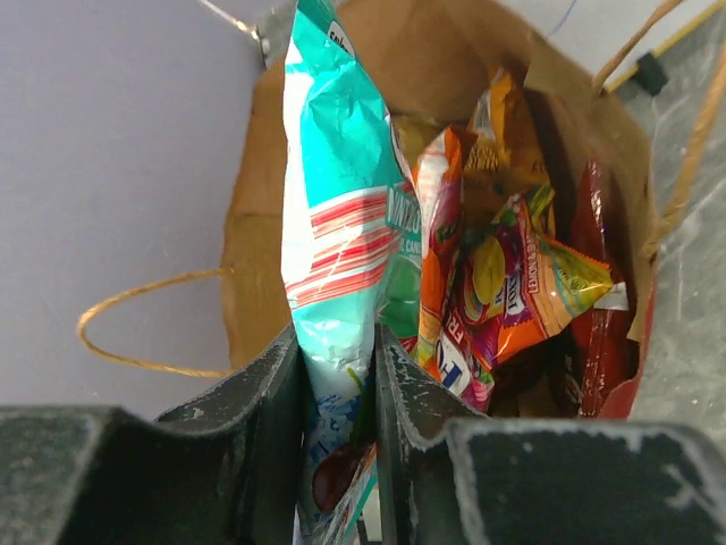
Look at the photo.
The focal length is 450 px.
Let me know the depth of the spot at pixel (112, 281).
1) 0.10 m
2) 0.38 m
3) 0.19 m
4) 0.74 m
2) 0.38 m

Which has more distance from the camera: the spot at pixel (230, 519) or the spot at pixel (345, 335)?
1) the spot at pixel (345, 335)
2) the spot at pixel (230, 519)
1) the spot at pixel (345, 335)

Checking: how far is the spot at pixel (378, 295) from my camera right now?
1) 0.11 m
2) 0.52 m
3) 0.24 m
1) 0.11 m

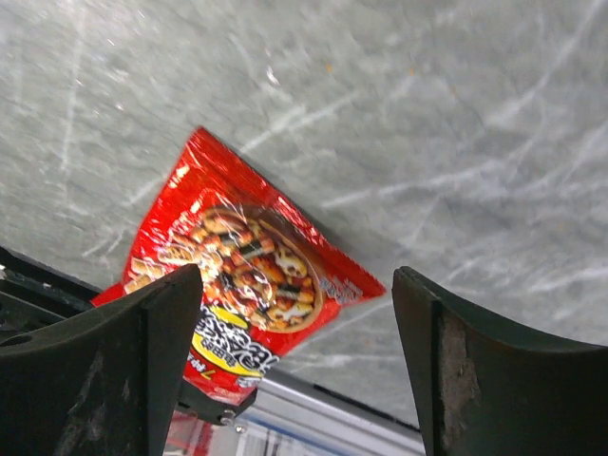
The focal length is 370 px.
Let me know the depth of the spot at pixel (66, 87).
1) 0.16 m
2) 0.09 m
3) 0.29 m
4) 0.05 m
1) 0.16 m

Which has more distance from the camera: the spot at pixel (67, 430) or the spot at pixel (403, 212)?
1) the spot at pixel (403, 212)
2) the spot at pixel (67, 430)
1) the spot at pixel (403, 212)

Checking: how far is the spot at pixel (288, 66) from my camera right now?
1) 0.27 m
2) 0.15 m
2) 0.15 m

